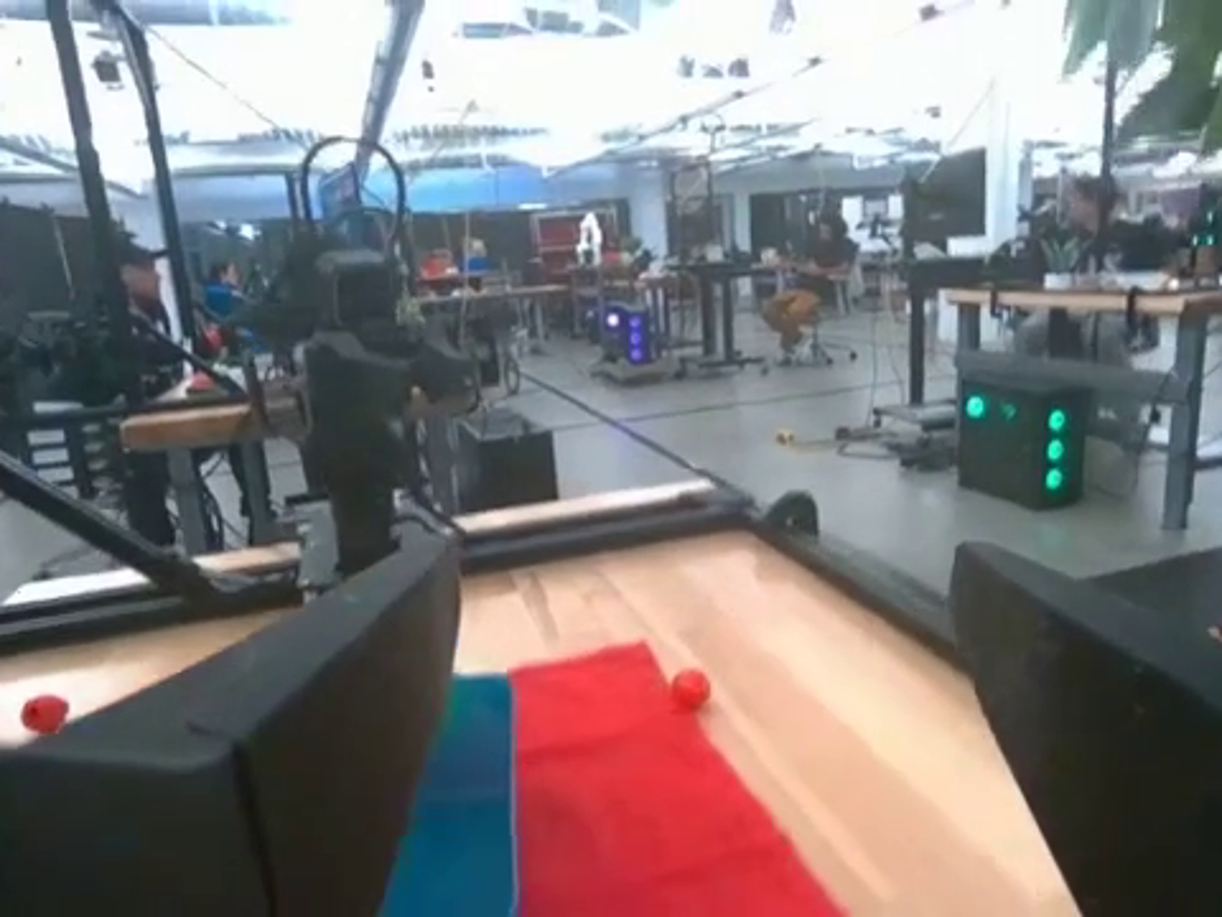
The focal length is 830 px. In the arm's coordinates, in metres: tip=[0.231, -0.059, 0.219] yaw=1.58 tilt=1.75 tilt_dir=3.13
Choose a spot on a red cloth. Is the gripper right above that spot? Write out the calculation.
Red cloth: pixel (647, 831)
Going straight down, the gripper lands: below the picture
Error right in the picture ≈ -0.014 m
Error up in the picture ≈ 0.266 m
Picture right, in the arm's axes = (cos(yaw), sin(yaw)) = (cos(1.58), sin(1.58)) = (-0.009, 1.000)
Picture up, in the arm's axes = (-sin(yaw), cos(yaw)) = (-1.000, -0.009)
Move = error right × picture right + error up × picture up = -0.014 × (-0.009, 1.000) + 0.266 × (-1.000, -0.009) = (-0.266, -0.016) m
Goal = tip + move = (0.231, -0.059) + (-0.266, -0.016) = (-0.035, -0.075) m
Length of the move = √((-0.266)² + (-0.016)²) = 0.266 m
Lined up (within 0.02 m)? 0.266 ≥ 0.02, so no
